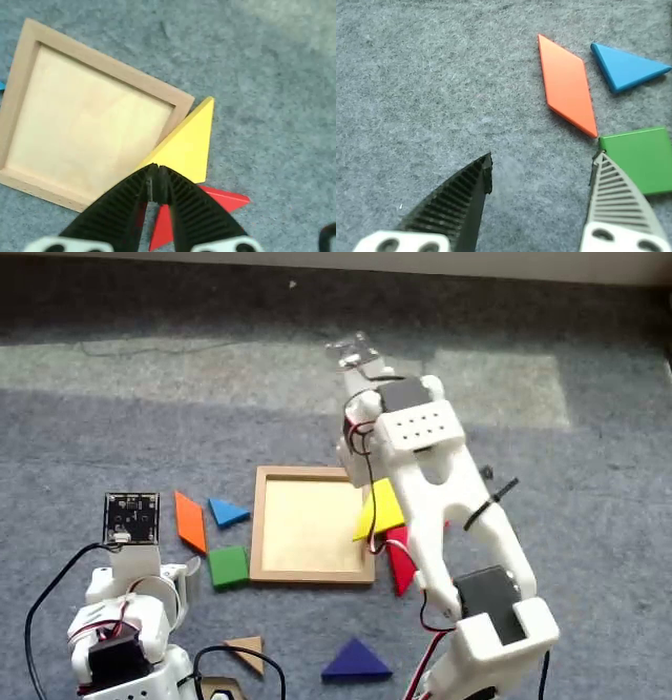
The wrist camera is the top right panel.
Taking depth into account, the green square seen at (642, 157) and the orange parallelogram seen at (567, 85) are 6 cm apart.
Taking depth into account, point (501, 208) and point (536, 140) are 5 cm apart.
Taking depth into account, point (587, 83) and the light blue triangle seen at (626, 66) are 2 cm apart.
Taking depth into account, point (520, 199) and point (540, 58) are 9 cm apart.
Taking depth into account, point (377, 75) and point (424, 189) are 9 cm apart.
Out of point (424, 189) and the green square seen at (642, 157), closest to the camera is the green square seen at (642, 157).
